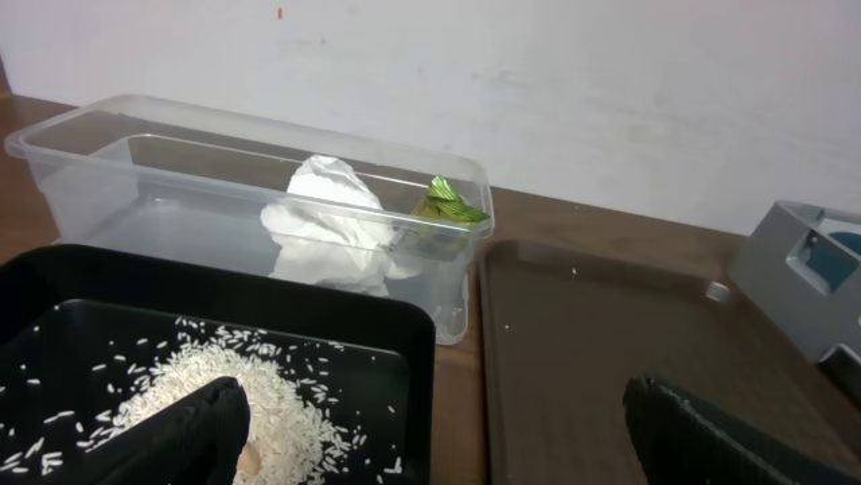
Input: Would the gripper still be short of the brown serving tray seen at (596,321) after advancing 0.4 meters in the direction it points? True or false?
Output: False.
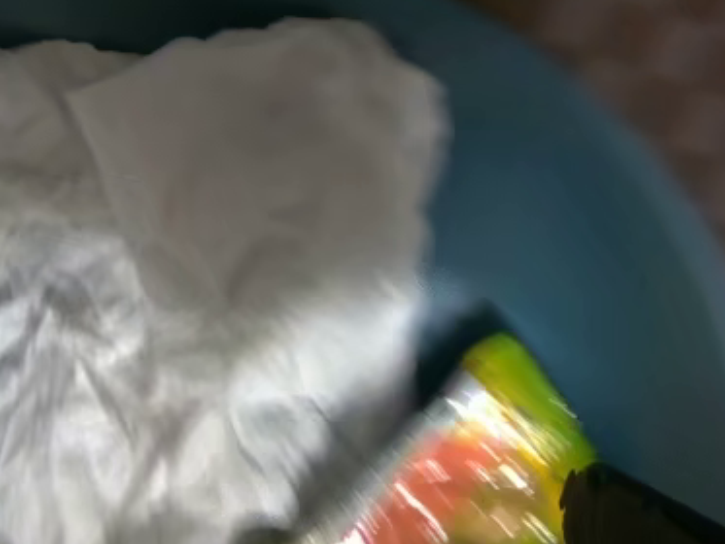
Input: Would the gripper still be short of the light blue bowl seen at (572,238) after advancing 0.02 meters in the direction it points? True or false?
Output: True.
